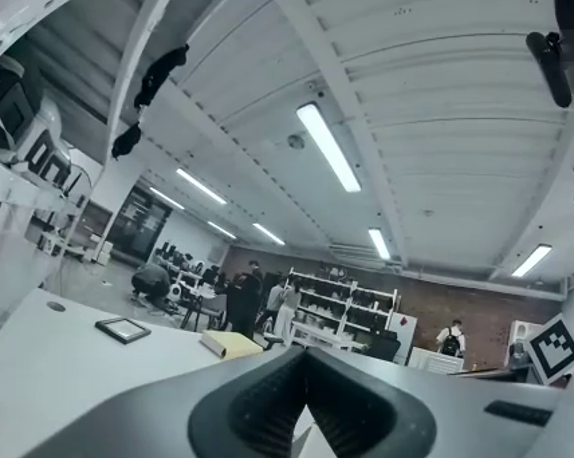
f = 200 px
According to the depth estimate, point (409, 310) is 3.7 m from the camera.
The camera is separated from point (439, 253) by 3.5 m.
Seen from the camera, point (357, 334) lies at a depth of 3.8 m.
